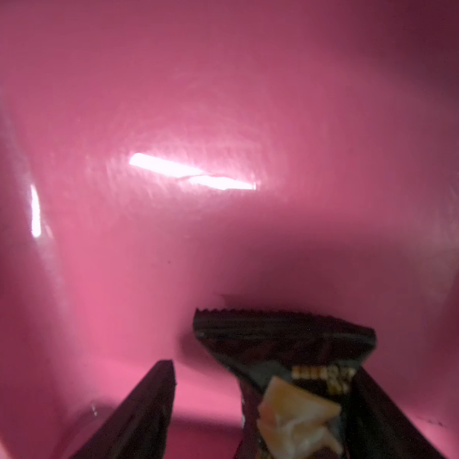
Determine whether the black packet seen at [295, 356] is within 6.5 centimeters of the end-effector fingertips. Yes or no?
yes
